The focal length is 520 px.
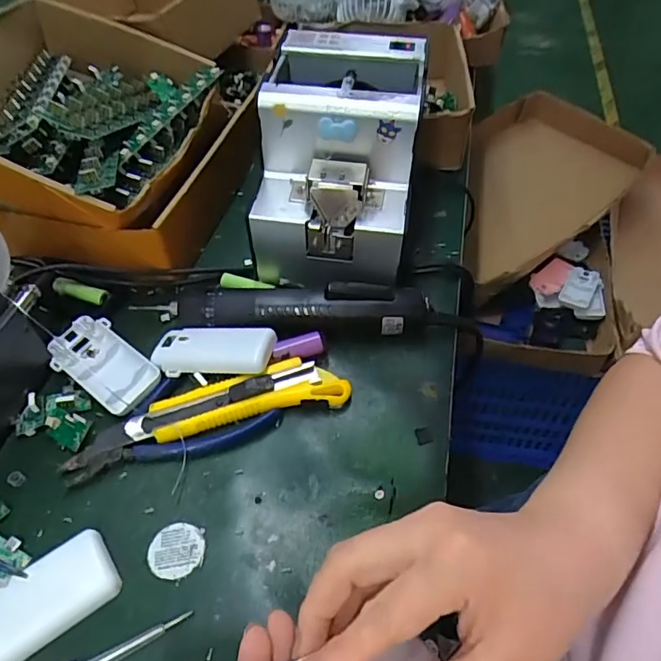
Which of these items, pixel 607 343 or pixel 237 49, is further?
pixel 607 343

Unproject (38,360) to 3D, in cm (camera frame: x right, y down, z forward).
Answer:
(-22.1, 2.3, 39.5)

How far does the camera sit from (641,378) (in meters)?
0.365

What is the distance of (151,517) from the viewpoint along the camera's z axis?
33.9 centimetres

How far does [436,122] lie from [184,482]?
400 mm

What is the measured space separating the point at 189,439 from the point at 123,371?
0.077m

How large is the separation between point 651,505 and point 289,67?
1.352 ft

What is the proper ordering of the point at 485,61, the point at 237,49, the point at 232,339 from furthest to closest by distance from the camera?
1. the point at 485,61
2. the point at 237,49
3. the point at 232,339

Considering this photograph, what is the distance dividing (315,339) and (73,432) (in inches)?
7.28

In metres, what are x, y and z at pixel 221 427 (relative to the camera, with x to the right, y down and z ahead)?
(-0.078, 0.070, 0.374)

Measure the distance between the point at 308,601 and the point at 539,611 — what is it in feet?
0.334

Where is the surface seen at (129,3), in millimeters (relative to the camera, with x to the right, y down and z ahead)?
(-263, -429, 682)

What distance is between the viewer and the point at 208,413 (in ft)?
1.205

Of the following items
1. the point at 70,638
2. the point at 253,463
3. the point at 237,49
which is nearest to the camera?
the point at 70,638

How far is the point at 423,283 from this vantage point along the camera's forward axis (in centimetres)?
46.7

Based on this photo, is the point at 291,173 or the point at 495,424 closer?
the point at 291,173

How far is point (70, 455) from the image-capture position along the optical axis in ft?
1.186

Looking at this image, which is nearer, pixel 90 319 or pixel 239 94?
pixel 90 319

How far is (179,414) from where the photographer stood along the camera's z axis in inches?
14.55

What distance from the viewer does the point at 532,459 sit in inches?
45.36

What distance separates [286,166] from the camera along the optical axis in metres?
0.423

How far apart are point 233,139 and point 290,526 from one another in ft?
1.310

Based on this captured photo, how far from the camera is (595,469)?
1.042 ft
